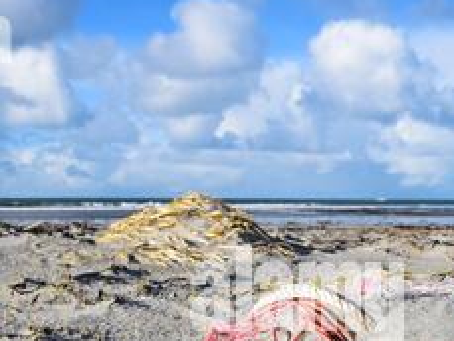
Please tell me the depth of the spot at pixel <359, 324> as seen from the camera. ~2.6 metres.
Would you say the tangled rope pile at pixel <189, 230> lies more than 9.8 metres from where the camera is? No.
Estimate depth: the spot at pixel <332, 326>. ~2.6 metres.
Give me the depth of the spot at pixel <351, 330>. ~2.6 metres.
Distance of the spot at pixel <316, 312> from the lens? ~2.6 metres.
